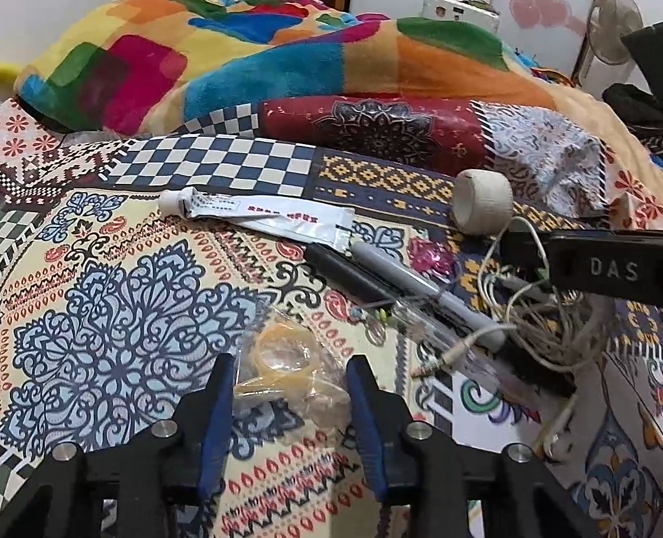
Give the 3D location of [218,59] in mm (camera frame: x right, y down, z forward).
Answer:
(-135, -268, 359)

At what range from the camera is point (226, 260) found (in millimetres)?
159

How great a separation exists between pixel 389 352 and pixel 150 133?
0.347 meters

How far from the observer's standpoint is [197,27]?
381 mm

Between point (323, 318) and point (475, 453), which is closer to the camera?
point (475, 453)

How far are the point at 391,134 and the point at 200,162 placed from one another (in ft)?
0.555

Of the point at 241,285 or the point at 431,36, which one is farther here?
the point at 431,36

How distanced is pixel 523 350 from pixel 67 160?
0.349 meters

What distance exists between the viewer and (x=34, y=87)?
0.333m

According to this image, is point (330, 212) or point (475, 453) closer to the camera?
point (475, 453)

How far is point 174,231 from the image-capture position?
0.167 metres

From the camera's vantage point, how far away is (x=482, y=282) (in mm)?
169

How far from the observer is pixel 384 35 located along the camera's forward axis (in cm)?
28.6

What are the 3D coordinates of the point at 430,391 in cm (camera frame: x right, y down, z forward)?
(4.0, 4.8, 12.7)

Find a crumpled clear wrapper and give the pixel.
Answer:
[287,366]

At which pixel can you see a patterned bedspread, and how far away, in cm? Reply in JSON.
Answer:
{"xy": [108, 310], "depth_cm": 13.2}

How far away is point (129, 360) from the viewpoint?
118 millimetres

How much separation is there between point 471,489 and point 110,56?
0.568 m

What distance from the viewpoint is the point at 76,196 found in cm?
18.6
